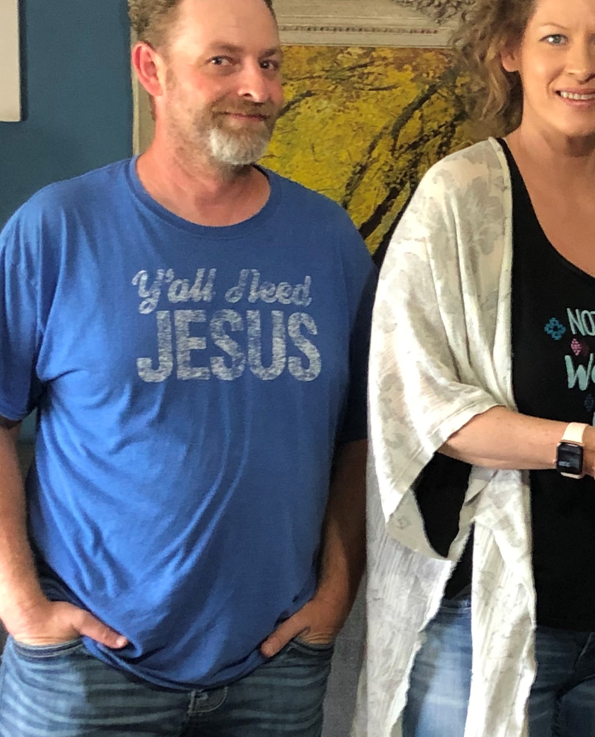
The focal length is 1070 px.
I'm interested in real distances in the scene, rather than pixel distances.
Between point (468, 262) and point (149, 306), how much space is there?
0.40 m

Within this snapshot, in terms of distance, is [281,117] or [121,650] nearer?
[121,650]

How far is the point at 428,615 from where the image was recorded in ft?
4.43

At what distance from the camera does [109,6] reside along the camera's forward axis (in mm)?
2485

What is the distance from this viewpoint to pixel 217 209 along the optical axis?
1447 mm

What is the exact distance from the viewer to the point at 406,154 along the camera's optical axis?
8.03 ft

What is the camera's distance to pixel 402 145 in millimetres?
2447

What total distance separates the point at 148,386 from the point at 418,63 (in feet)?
4.53

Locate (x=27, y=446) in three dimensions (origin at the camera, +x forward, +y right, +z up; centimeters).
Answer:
(250, -62, -18)

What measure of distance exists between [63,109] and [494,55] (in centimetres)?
130

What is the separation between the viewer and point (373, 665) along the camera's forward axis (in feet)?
4.60

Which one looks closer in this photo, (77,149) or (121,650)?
(121,650)

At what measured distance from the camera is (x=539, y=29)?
1.45m

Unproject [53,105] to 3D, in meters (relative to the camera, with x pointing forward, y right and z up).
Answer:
(2.51, -0.55, 0.60)

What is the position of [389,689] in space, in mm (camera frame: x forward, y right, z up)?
(1371, 119, -416)

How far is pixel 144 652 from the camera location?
4.40ft

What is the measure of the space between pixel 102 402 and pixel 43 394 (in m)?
0.14

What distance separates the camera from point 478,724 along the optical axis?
1.29 meters

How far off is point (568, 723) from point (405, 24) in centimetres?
161

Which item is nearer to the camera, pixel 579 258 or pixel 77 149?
pixel 579 258

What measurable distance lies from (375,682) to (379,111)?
1.45m
